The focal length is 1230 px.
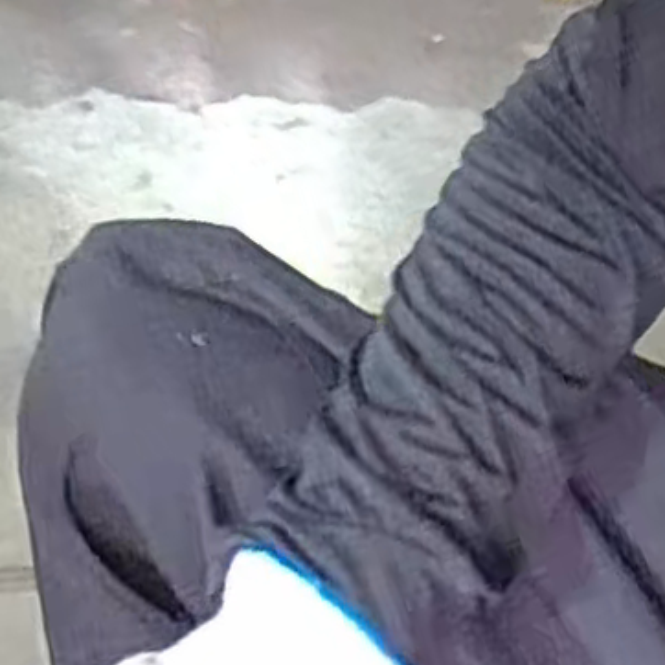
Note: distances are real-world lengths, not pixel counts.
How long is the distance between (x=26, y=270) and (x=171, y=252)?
2.617 ft

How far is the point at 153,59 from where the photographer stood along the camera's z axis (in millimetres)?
1564

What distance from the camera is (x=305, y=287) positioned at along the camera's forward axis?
453 millimetres

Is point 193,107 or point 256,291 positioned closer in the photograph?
point 256,291

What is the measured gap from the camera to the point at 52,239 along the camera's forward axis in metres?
1.284

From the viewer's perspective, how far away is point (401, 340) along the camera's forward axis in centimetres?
38.6

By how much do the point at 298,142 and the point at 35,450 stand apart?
0.975m

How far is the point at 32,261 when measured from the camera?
1239mm

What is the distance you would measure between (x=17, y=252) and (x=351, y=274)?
334 mm

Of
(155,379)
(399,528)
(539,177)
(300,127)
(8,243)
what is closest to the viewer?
(399,528)

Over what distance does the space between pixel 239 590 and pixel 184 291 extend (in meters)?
0.127

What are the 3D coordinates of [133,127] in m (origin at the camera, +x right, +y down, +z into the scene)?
(-0.229, -0.237, 1.437)

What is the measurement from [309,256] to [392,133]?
0.202 m

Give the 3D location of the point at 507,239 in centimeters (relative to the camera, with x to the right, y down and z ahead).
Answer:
(5.6, -3.0, 39.2)

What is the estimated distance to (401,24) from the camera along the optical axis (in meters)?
1.552

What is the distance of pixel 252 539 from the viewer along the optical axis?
375 mm

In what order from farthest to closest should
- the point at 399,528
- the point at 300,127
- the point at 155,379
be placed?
the point at 300,127
the point at 155,379
the point at 399,528

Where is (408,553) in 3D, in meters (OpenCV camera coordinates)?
(0.022, 0.061, 0.350)

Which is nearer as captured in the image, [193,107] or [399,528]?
[399,528]

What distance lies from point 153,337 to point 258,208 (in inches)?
35.90

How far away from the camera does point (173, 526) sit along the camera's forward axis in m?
0.417

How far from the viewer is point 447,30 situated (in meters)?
1.540

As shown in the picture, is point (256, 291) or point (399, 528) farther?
point (256, 291)
